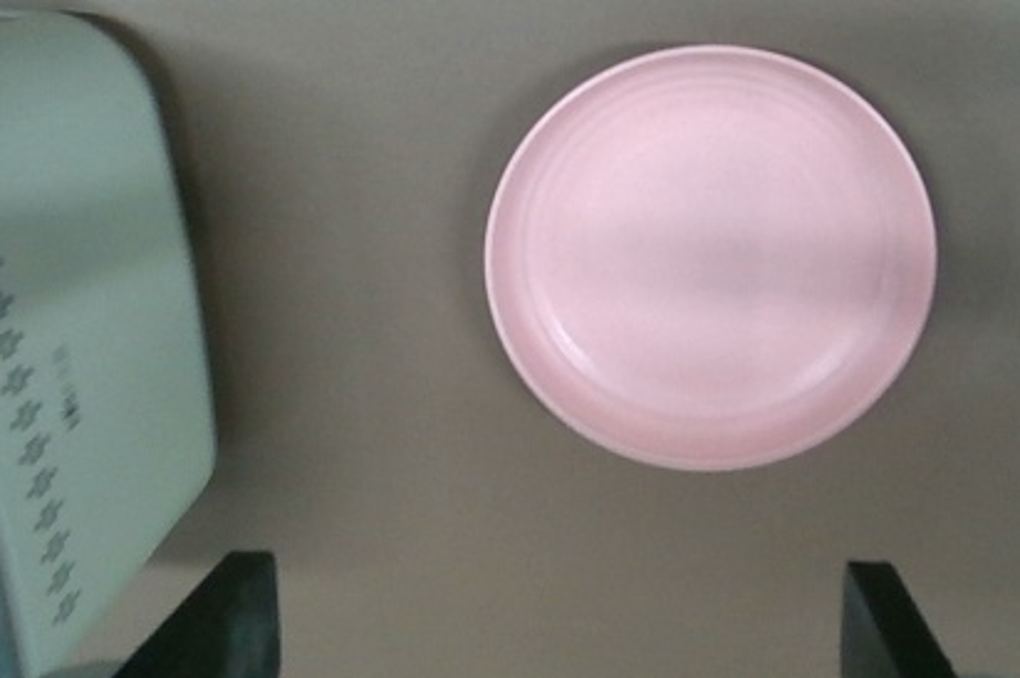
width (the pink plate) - 200mm
